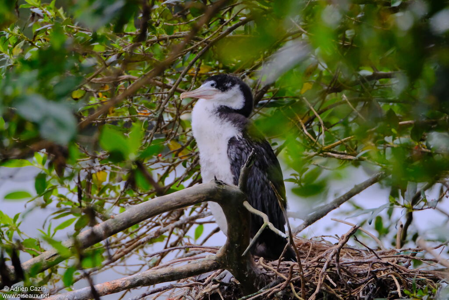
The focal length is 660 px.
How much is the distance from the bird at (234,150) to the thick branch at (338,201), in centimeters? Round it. Best guess: 28 centimeters.
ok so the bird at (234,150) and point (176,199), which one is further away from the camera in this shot I'd go with the bird at (234,150).
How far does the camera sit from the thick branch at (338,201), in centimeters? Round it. 159 centimeters, roughly.
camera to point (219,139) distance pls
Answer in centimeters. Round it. Its depth is about 163 centimeters.
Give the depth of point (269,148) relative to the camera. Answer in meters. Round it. Looks like 1.67 meters.
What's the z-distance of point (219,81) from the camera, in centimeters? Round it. Point (219,81) sits about 171 centimeters away.
